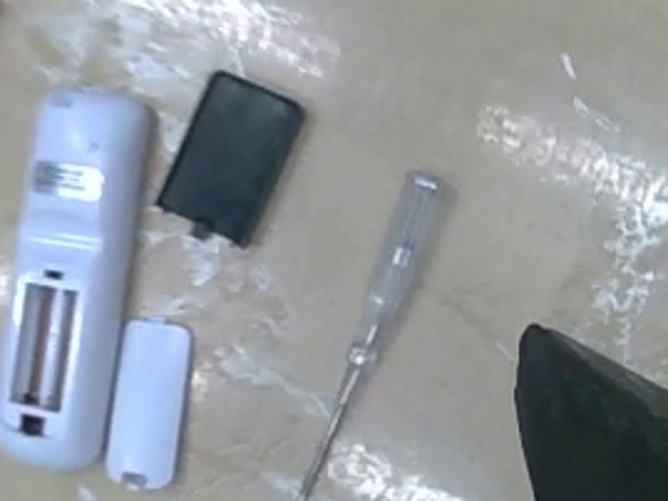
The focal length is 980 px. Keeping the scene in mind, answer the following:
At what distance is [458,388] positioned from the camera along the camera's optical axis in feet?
1.12

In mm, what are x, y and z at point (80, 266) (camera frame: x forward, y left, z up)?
(349, 92, -6)

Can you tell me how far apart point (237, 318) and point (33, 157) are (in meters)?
0.10

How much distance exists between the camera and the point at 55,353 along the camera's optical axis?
35.1 cm

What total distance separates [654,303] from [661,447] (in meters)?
0.24

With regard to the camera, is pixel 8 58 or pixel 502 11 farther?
pixel 8 58

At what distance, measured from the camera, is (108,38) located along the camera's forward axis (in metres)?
0.37

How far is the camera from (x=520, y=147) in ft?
1.11

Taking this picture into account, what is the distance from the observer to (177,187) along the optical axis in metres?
0.36

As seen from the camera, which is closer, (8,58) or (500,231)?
(500,231)

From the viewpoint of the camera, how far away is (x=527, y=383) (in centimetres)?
14.6

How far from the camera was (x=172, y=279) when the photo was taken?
14.28 inches

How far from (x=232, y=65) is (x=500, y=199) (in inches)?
4.27

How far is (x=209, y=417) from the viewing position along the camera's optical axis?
0.36 m

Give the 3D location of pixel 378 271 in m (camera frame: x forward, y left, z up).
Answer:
(0.347, -0.015, -0.007)

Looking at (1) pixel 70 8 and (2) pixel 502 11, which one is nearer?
(2) pixel 502 11

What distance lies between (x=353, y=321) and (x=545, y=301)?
0.214ft

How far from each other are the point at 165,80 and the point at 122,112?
23mm

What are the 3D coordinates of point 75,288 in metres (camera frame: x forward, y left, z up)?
(0.349, 0.094, -0.014)

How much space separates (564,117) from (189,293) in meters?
0.15

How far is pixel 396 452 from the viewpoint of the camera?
345 mm
